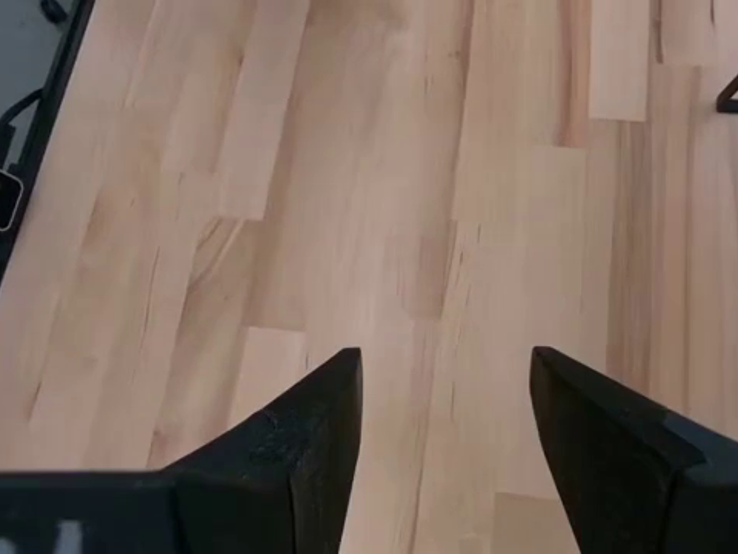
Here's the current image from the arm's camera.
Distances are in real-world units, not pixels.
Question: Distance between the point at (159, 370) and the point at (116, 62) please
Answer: 10.6 inches

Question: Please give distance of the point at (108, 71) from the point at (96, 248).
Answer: 6.3 inches

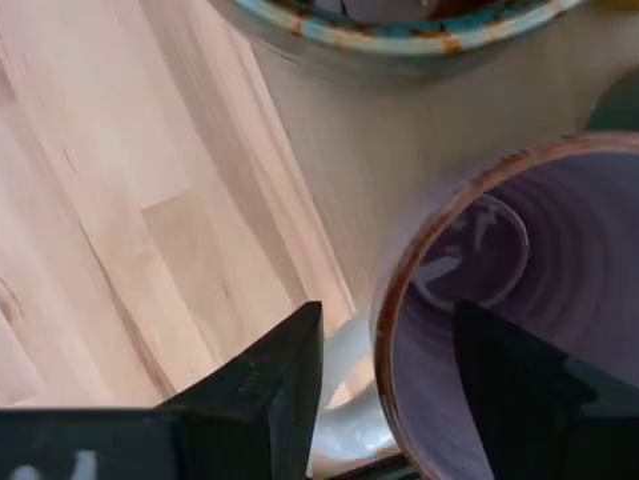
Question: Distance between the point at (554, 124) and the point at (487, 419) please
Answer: 11.3 inches

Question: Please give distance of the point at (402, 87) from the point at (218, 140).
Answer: 5.5 inches

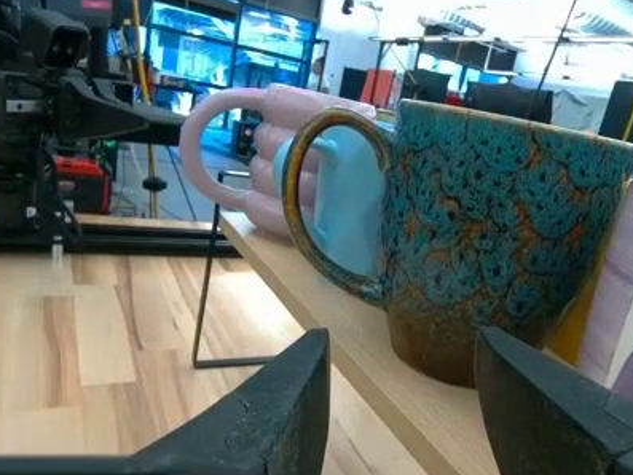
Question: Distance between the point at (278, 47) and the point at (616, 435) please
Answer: 187.9 inches

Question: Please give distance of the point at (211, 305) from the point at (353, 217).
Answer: 14.1 inches

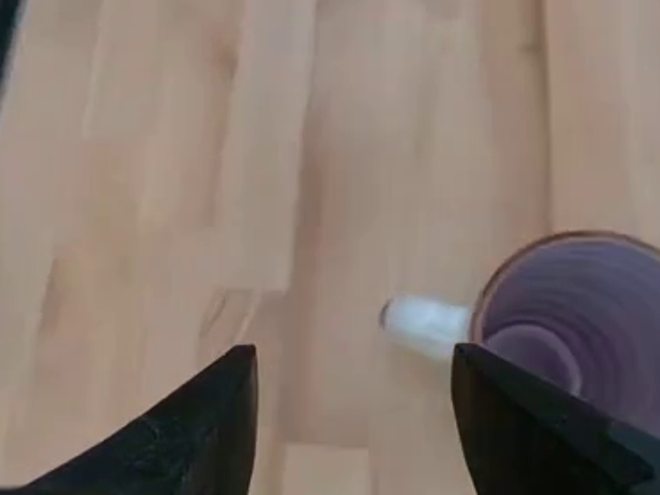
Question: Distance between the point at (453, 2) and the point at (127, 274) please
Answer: 10.0 inches

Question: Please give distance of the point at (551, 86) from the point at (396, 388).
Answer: 7.7 inches

